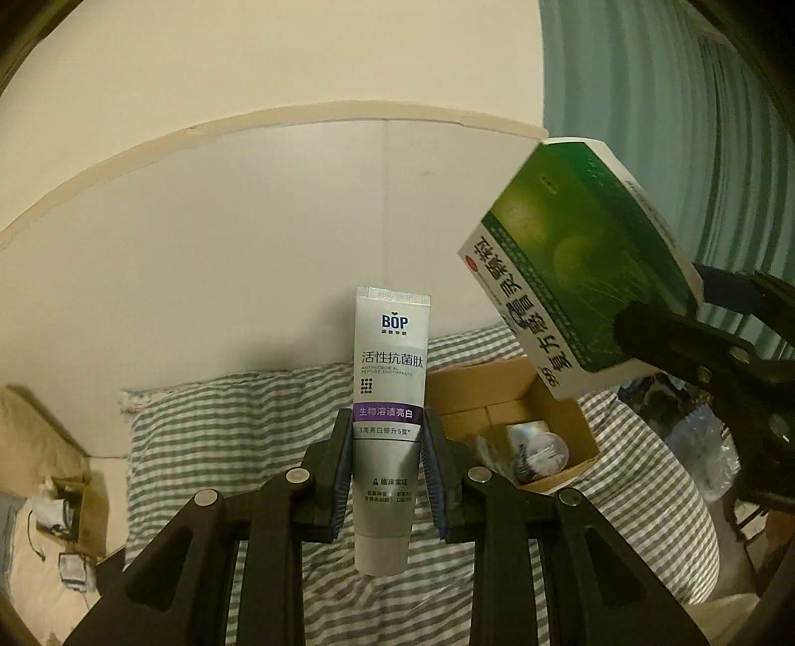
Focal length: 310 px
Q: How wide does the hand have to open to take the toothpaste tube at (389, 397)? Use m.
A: 0.024 m
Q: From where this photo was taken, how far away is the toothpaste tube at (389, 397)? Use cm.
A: 10.3 cm
